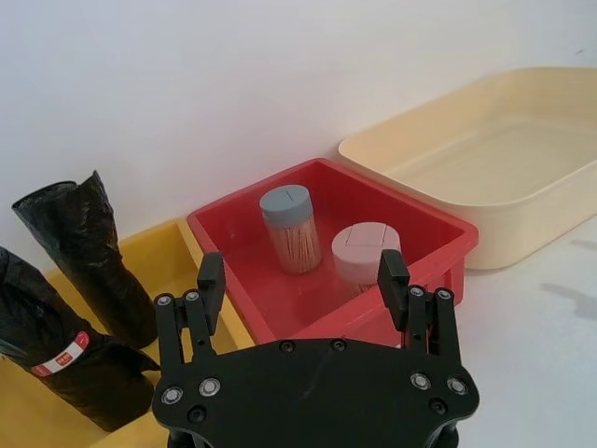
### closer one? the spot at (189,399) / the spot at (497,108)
spot at (189,399)

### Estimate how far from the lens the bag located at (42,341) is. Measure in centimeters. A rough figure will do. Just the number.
22

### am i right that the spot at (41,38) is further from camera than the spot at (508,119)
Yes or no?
No.

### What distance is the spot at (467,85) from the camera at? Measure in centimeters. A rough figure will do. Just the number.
60

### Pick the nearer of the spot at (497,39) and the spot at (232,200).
spot at (232,200)

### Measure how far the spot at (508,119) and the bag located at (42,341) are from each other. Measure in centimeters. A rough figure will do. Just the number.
67

